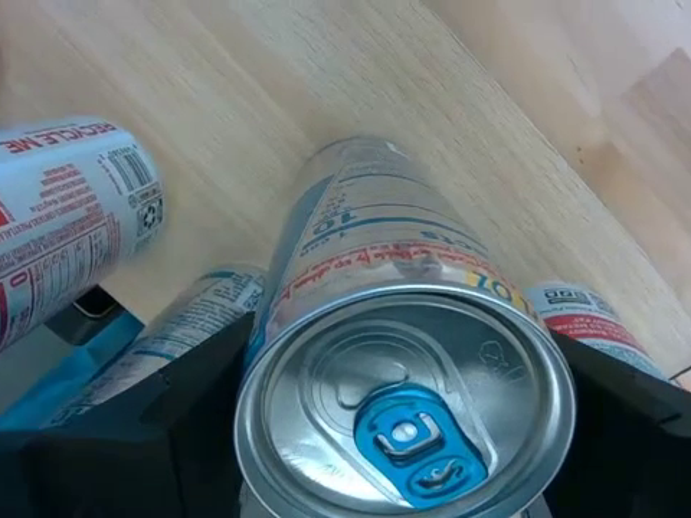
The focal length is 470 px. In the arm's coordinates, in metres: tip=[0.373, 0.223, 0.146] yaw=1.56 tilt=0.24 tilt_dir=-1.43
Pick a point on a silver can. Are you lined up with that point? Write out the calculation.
Silver can: pixel (400, 389)
Spot straight below the gripper: (388, 338)
Offset right in the picture: about 0.007 m
Offset up in the picture: about 0.014 m, ignoring height (the point only appears below the landing spot because of the viewpoint)
Picture right, in the arm's axes = (cos(yaw), sin(yaw)) = (cos(1.56), sin(1.56)) = (0.011, 1.000)
Picture up, in the arm's axes = (-sin(yaw), cos(yaw)) = (-1.000, 0.011)
Move = offset right * picture right + offset up * picture up = 0.007 * (0.011, 1.000) + 0.014 * (-1.000, 0.011) = (-0.014, 0.007) m
New position = tip + move = (0.373, 0.223) + (-0.014, 0.007) = (0.359, 0.230) m
Length of the move = sqrt((-0.014)^2 + 0.007^2) = 0.016 m
Lined up (within 0.02 m)? 0.016 < 0.02, so yes
